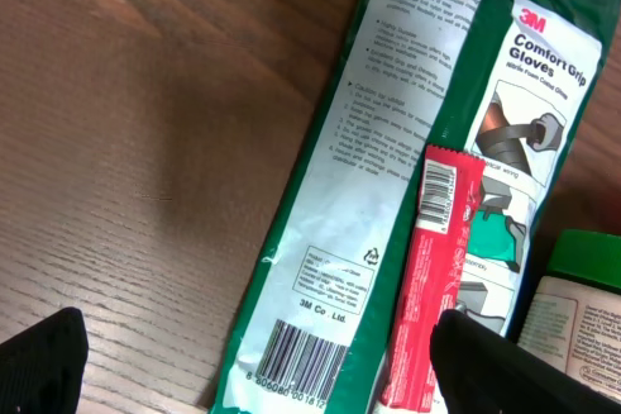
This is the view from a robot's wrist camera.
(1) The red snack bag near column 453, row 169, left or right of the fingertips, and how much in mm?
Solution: 95 mm to the right
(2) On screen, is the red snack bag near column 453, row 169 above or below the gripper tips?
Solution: above
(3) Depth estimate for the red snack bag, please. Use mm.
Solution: 196 mm
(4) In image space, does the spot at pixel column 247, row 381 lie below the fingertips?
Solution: yes
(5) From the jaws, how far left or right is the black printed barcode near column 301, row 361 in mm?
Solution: 22 mm to the right
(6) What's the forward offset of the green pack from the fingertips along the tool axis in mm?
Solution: 141 mm
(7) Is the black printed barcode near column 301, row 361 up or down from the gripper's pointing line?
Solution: down
